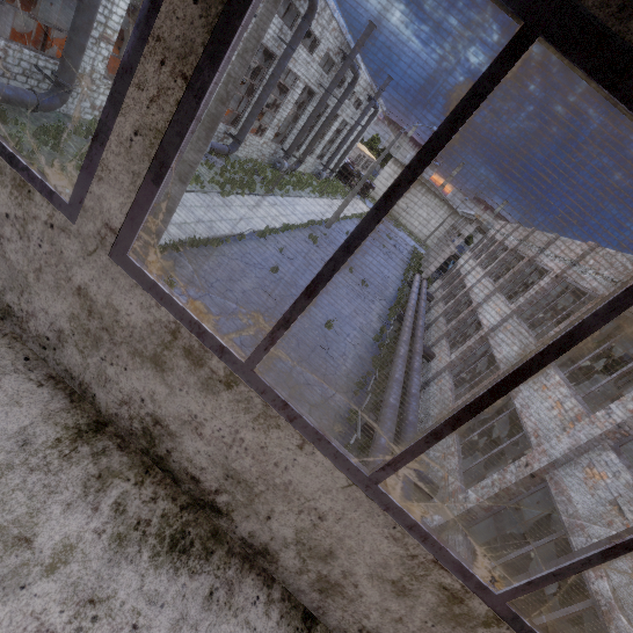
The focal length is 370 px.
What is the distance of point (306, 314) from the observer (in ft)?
53.2

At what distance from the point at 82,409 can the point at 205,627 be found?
1.19 metres

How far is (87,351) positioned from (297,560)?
58.4 inches

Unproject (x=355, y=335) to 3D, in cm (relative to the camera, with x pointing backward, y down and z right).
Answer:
(-1807, 96, 184)

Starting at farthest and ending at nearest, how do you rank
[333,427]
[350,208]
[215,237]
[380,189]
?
[380,189] → [350,208] → [215,237] → [333,427]

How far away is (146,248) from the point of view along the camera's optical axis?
1011 centimetres

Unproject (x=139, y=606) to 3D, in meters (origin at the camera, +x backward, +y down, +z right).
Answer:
(-1.41, 1.18, -0.72)

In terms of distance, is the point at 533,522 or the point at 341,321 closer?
the point at 533,522

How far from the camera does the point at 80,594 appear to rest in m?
1.32

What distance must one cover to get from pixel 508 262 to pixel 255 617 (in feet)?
82.4

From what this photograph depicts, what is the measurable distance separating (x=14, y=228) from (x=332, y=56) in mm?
35298

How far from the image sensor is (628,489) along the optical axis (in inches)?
244

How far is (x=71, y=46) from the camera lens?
12.6 metres

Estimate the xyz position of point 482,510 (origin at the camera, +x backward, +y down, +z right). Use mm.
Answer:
(-8373, 4403, 3741)

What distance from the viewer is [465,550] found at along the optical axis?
7954 mm

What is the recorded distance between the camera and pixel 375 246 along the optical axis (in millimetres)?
39152

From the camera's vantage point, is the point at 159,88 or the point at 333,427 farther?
the point at 333,427

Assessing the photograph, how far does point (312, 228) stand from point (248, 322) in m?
16.6

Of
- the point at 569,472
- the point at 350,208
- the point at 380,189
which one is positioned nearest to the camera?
the point at 569,472

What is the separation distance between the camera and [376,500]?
1562 millimetres

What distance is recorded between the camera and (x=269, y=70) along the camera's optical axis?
24984 mm

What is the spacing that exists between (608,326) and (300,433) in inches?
483

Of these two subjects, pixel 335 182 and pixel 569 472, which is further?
pixel 335 182
